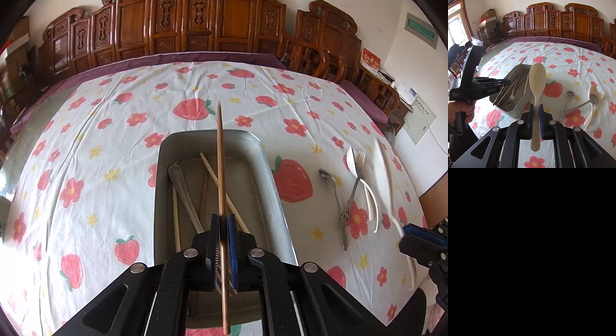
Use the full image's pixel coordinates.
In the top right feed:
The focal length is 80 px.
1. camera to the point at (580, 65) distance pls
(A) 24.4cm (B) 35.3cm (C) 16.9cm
B
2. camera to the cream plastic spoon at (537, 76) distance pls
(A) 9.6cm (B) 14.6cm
B
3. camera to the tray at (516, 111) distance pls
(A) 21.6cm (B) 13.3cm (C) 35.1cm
A
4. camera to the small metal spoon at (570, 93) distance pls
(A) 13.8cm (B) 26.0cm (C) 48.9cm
B
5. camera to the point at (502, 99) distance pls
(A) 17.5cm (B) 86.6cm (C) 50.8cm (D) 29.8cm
D
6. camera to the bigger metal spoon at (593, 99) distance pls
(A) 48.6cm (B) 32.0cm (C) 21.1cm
C
